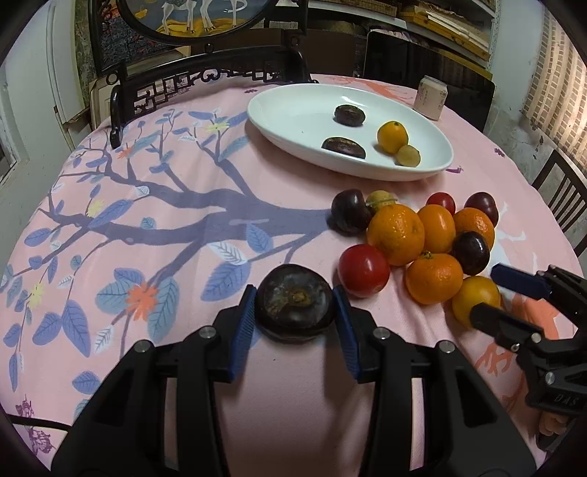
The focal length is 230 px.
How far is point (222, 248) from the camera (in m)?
0.145
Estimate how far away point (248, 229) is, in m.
0.157
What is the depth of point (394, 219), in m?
0.129
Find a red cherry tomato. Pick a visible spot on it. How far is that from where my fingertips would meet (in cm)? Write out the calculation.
Where the fingertips would meet: pixel (293, 291), depth: about 13.1 cm
Red cherry tomato: pixel (362, 271), depth: about 11.8 cm
Forward = object depth - fingertip depth = 11.8 - 13.1 = -1.3 cm
Right of the fingertips: about 3.8 cm
Down from the fingertips: about -1.4 cm
Straight-line distance = sqrt(forward^2 + right^2 + down^2) = sqrt((-1.3)^2 + 3.8^2 + (-1.4)^2) = 4.3 cm
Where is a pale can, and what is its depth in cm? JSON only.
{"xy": [430, 97], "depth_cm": 33.8}
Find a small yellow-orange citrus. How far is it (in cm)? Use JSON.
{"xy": [392, 137], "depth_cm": 20.7}
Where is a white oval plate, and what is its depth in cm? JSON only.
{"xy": [293, 109], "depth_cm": 28.4}
